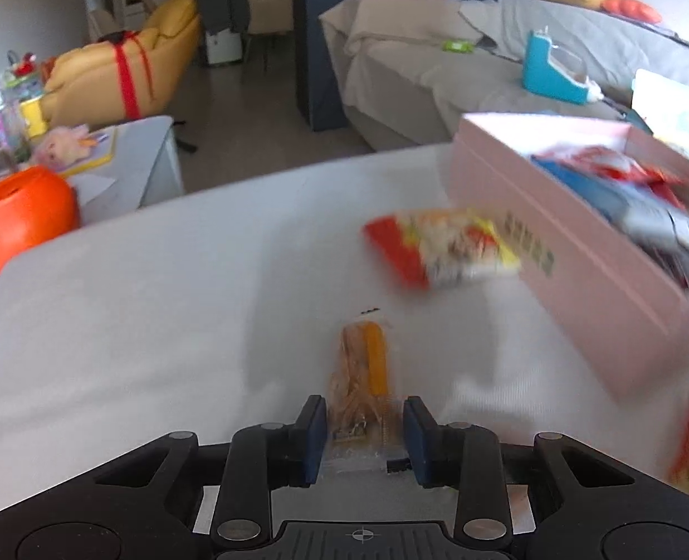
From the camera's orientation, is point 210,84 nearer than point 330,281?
No

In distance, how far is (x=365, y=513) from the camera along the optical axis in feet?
0.44

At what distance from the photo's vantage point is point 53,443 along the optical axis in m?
0.15

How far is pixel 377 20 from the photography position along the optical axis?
1357 mm

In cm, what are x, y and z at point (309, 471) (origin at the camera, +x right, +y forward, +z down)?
(-0.8, 9.1, 4.5)

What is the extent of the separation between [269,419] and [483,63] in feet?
4.15

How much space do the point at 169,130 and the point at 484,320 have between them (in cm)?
88.3

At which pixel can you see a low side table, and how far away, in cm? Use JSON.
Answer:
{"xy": [148, 147], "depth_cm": 76.2}

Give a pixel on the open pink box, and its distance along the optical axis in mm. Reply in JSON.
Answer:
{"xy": [583, 275], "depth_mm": 171}

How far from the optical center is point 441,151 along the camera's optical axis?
374 mm

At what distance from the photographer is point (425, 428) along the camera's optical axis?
3.99 inches

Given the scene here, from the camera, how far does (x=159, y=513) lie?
0.194 feet

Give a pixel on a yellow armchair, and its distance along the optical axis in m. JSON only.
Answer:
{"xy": [137, 69], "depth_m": 1.316}

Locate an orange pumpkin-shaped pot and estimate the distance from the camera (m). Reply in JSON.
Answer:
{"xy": [23, 219], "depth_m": 0.367}

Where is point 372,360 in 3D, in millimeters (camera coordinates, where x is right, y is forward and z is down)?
(12, 170, 33)

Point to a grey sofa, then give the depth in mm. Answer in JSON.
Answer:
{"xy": [472, 69], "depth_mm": 1023}

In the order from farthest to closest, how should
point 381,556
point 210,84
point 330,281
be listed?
point 210,84 → point 330,281 → point 381,556

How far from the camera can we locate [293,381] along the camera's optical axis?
181mm

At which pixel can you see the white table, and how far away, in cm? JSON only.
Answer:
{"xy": [137, 331], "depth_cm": 20.5}

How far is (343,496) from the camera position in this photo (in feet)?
0.45

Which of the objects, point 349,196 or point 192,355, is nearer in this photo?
point 192,355

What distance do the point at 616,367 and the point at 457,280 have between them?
10.3 cm

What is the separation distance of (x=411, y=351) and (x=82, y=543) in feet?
0.54
